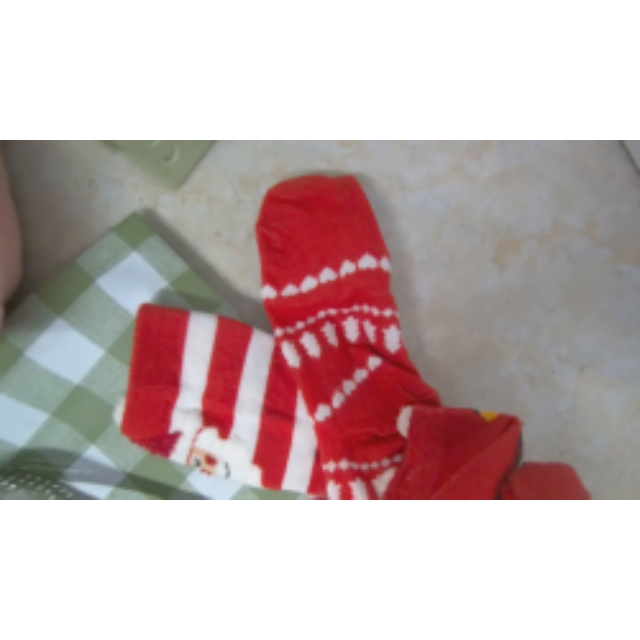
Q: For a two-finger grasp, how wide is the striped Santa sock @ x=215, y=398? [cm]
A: 9.0
